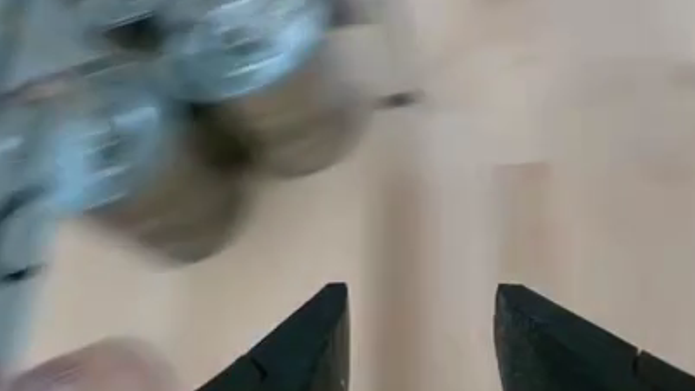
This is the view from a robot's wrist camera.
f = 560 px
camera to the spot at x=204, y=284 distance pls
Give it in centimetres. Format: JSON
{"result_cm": 30.2}
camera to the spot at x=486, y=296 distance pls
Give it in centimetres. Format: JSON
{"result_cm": 40.9}
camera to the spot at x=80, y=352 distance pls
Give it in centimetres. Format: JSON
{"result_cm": 30.5}
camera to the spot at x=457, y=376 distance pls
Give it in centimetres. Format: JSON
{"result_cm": 39.4}
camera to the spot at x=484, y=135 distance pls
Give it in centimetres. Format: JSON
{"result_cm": 45.6}
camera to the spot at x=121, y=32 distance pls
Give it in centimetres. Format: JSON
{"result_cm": 25.9}
